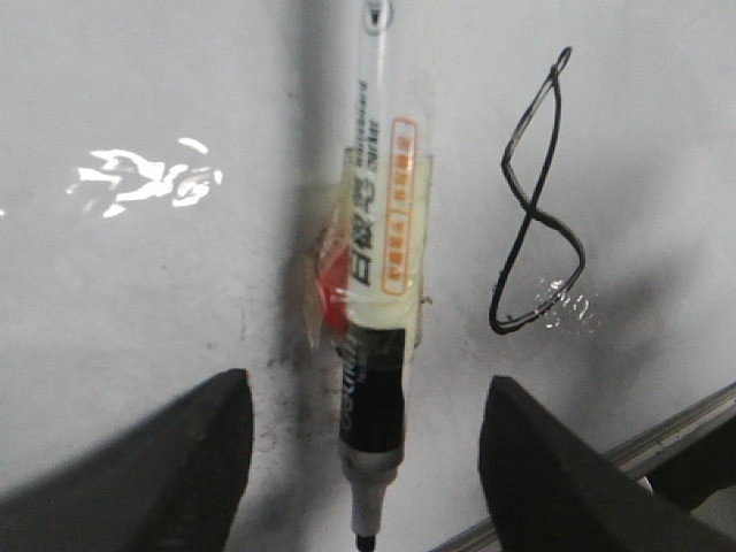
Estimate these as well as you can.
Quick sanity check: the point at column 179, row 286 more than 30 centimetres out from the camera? No
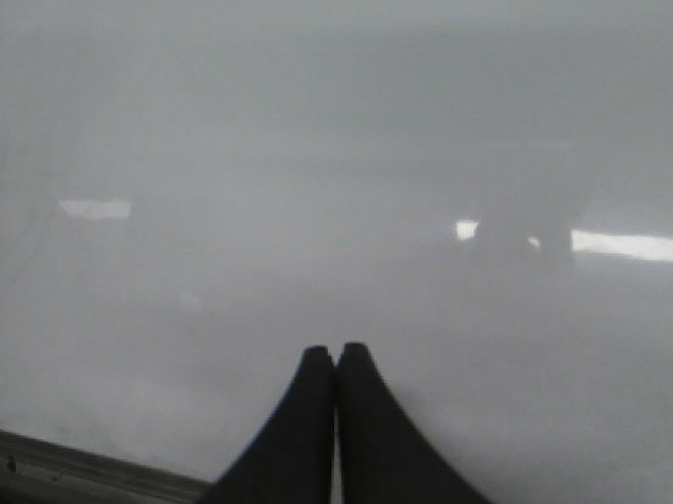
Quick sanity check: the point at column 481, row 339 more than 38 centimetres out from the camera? No
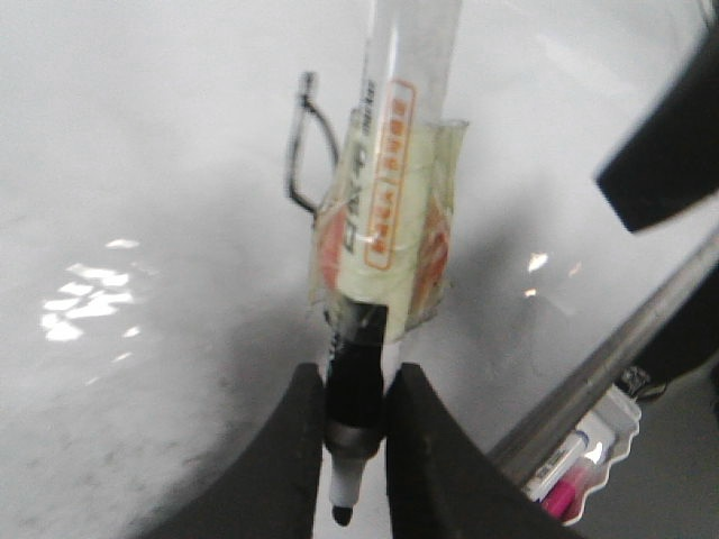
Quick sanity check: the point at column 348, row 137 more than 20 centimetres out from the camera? No
